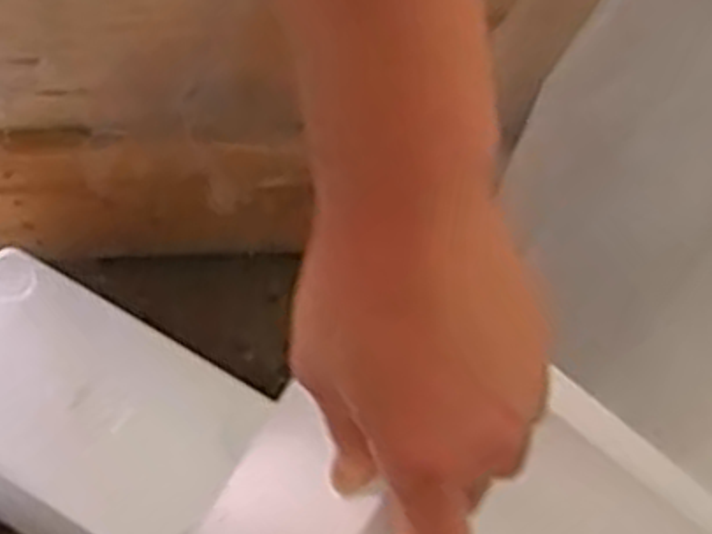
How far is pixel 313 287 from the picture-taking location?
349 millimetres

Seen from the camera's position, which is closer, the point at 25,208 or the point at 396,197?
the point at 396,197

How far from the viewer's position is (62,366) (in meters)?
0.66

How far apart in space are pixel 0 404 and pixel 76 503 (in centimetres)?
7.1

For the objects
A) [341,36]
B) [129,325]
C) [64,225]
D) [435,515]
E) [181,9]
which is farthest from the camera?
[64,225]

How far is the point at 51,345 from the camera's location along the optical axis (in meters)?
0.66

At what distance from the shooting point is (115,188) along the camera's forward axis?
0.73m

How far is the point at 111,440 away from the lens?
2.111ft

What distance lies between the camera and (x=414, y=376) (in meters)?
0.35

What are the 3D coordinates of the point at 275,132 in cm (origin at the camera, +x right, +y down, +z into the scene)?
(-4.7, -7.9, 68.2)

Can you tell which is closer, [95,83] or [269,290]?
[95,83]

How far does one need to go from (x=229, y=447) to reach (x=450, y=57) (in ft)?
1.32

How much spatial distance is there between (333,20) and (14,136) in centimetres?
42.5

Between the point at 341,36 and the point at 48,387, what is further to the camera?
the point at 48,387

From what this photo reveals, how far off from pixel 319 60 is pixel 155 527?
1.271ft

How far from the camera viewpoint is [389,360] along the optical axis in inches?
13.63

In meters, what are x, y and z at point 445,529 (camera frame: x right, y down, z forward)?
(0.028, 0.082, 0.362)

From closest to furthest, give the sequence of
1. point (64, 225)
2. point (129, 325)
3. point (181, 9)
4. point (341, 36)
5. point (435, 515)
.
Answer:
point (341, 36) → point (435, 515) → point (181, 9) → point (129, 325) → point (64, 225)

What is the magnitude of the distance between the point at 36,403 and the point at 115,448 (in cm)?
5.2

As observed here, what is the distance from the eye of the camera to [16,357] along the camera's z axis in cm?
65.8

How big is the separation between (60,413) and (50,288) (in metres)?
0.08

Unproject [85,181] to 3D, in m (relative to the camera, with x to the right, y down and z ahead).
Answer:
(-0.171, -0.054, 0.725)

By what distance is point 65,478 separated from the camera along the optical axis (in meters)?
0.63
